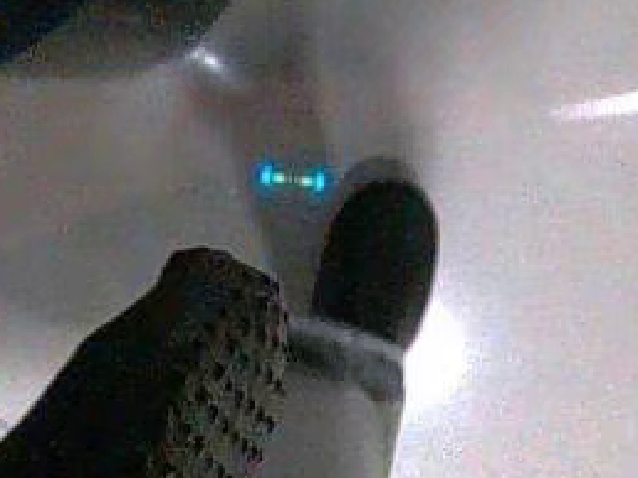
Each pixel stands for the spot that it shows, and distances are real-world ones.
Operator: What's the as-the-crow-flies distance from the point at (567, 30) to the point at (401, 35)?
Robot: 100 mm
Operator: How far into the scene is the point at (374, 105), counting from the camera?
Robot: 606 mm
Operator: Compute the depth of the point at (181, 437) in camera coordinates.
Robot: 78 mm
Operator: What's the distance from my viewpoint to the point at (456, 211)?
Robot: 612 mm
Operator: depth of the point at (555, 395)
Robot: 621 mm
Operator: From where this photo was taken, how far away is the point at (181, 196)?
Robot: 627 mm
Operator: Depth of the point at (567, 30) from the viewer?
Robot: 590 mm
